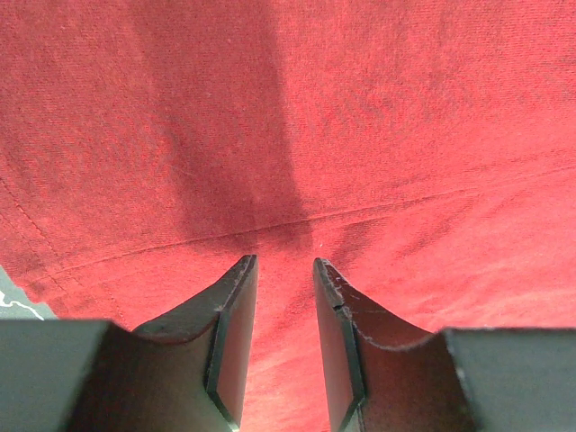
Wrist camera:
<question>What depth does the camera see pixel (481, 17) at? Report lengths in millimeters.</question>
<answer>Around 112 mm.</answer>
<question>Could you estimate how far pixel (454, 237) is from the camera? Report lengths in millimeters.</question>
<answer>Around 169 mm.</answer>
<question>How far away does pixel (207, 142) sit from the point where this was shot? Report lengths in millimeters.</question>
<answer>Around 124 mm.</answer>
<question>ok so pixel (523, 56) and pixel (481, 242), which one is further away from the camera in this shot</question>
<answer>Pixel (481, 242).</answer>
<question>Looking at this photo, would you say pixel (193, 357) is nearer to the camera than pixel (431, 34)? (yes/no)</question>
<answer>Yes.</answer>
